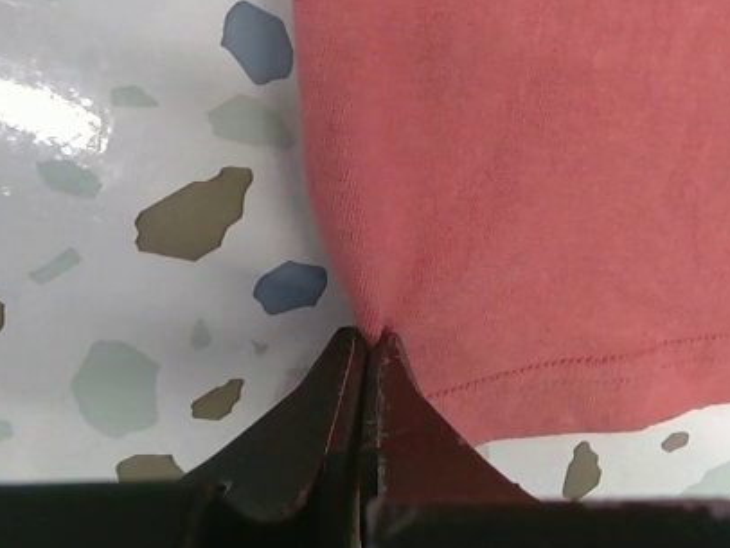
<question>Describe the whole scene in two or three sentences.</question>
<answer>A dark gripper reaches in from the bottom of the view, with its two tips together at the left edge of a reddish-pink cloth. The cloth lies on a glossy white surface patterned with irregular blue, brown and pale green patches. A bright reflection of light shows on the surface at the upper left.</answer>
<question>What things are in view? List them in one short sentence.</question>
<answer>A piece of reddish-pink fabric, a dark two-fingered gripper and a white surface with a terrazzo-like pattern are in view.</answer>
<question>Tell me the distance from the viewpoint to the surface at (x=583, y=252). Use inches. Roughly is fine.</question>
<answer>6 in</answer>
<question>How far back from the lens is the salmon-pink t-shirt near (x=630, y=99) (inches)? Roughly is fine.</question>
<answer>6 in</answer>
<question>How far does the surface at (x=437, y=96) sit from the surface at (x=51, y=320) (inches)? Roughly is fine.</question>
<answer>4 in</answer>
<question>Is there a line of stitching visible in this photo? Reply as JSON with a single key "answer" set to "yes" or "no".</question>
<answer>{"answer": "yes"}</answer>
